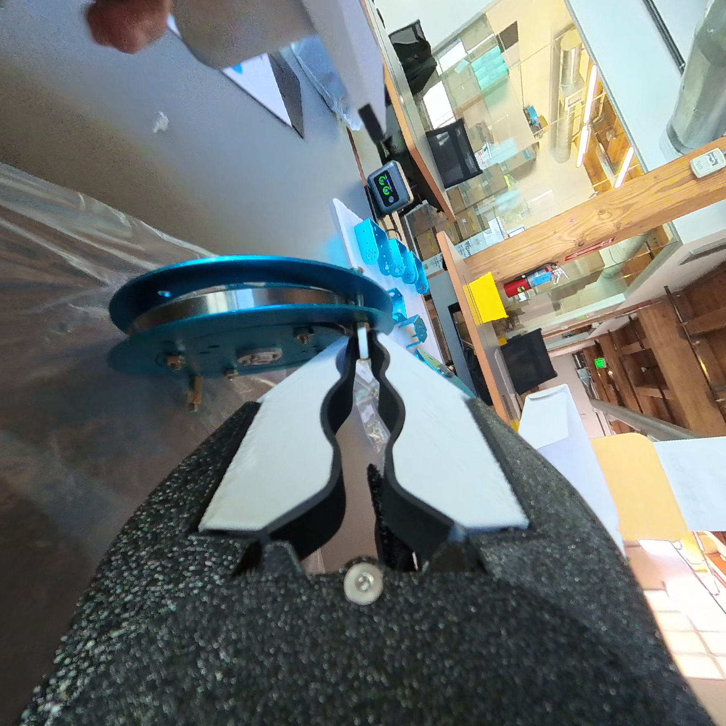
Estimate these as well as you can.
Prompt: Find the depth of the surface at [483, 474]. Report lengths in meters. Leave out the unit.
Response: 0.072

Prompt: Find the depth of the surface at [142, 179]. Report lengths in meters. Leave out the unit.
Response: 0.205

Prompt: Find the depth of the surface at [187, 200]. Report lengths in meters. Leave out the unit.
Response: 0.229

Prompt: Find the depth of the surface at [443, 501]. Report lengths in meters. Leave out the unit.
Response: 0.067

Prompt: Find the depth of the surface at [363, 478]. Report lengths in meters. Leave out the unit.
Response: 0.296

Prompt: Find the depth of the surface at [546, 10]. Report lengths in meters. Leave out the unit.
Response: 3.863

